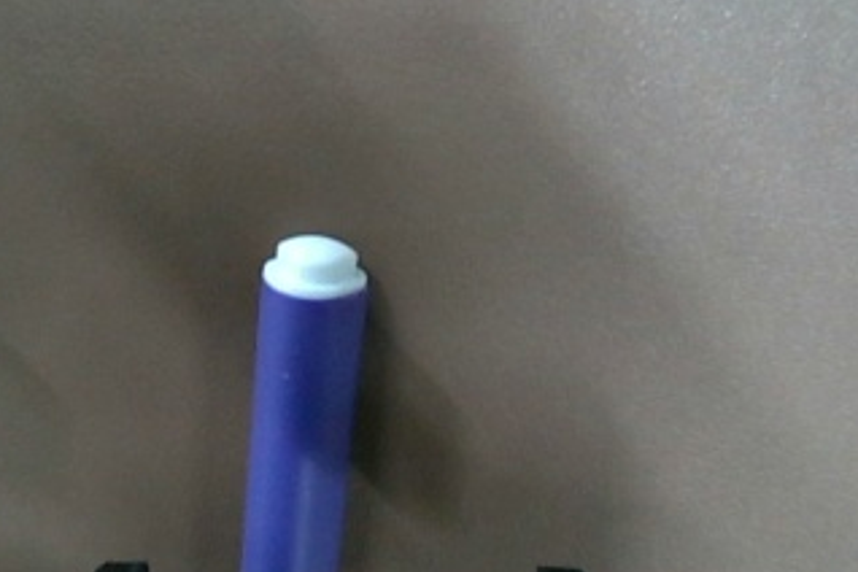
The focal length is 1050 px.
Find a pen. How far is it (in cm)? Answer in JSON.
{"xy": [317, 281], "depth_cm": 15.0}
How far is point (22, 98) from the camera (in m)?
0.152
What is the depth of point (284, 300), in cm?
15.0
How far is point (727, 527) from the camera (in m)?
0.165
